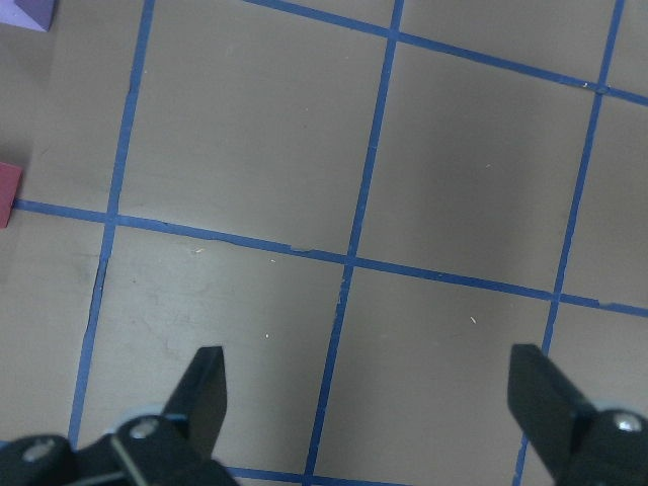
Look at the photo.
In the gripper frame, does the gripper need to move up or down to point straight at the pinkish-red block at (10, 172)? up
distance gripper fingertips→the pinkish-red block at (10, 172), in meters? 0.413
